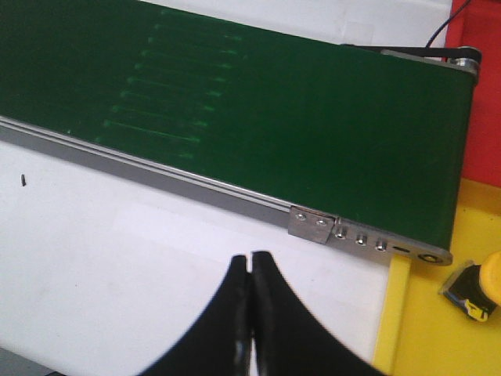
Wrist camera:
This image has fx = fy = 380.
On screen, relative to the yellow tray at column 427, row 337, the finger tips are higher.
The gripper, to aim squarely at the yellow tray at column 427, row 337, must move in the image down.
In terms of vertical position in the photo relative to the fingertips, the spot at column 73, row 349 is further down.
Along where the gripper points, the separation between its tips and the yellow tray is 14.4 centimetres.
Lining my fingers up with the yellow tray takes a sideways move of 13.6 centimetres right.
